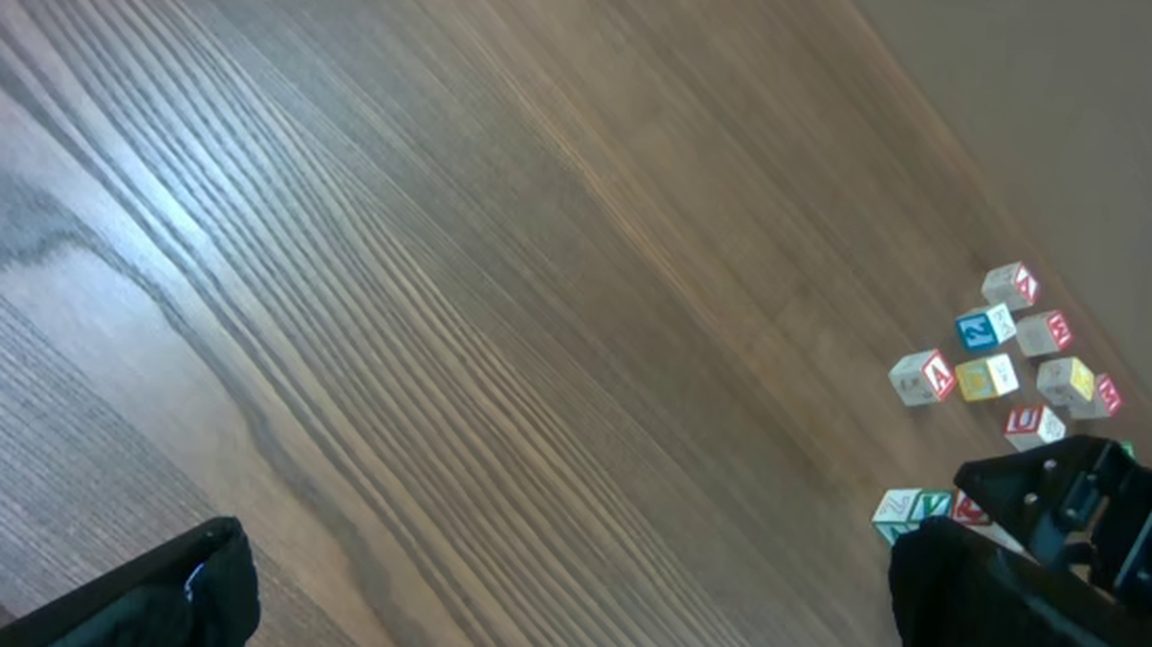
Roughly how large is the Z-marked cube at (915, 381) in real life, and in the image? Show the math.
True size ≈ 4.0 cm
Endpoints: (896, 388), (949, 370)
Size in the image = √((949 − 896)² + (388 − 370)²) = 56 px
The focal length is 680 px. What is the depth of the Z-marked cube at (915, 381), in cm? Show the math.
Depth = focal length × true size ÷ size in the image = 680 × 4.0 ÷ 56 = 48.6 cm
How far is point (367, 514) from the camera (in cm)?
32.8
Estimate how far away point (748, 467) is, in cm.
43.7
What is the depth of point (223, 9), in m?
0.358
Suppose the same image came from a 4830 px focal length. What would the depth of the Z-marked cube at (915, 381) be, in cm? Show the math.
Depth = focal length × true size ÷ size in the image = 4830 × 4.0 ÷ 56 = 345.0 cm
